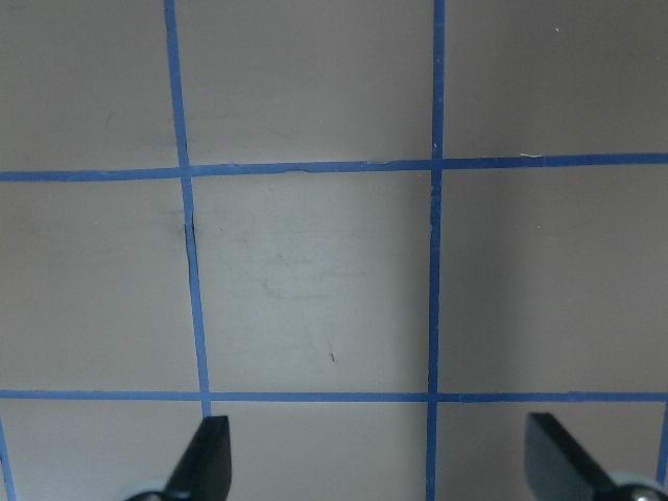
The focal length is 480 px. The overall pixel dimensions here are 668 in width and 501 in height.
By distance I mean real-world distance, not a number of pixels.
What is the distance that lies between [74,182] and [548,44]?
1.508ft

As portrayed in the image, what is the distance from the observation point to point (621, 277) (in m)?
0.462

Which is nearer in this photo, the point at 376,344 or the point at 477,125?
the point at 477,125

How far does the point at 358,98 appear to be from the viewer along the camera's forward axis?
441 mm

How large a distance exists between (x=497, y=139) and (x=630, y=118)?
0.119m

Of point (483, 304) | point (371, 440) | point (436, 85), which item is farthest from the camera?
point (371, 440)

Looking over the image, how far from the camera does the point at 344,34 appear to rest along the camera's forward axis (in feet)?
1.410

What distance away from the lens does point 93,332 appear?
50.4 centimetres

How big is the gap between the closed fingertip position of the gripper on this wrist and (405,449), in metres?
0.389

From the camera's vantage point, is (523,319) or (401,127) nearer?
(401,127)

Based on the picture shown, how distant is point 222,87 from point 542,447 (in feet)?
1.336

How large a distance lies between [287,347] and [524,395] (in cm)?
24.7

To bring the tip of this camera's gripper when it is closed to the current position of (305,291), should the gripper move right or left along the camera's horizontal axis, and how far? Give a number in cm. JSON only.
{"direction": "left", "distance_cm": 4.5}

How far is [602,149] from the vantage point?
1.440 ft

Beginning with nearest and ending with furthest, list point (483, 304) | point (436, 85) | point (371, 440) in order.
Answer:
point (436, 85), point (483, 304), point (371, 440)

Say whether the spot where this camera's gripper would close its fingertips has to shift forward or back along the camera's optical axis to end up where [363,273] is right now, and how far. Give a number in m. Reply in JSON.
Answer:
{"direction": "forward", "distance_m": 0.315}

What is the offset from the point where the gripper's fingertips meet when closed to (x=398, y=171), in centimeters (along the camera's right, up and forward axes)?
(4.4, 13.2, 29.2)

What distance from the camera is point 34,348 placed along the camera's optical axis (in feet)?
1.680

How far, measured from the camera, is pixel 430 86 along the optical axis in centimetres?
43.5

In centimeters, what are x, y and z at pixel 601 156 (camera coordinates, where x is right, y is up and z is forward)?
(24.0, 8.5, 44.0)

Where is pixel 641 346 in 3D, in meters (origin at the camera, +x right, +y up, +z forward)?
(0.299, -0.095, 0.475)

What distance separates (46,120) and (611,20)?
20.59 inches

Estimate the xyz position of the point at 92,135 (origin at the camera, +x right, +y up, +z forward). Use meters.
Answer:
(-0.236, 0.110, 0.461)

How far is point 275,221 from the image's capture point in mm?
470

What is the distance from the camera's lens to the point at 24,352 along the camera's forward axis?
0.514m

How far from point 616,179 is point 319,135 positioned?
0.276 meters

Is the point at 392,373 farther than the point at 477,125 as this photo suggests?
Yes
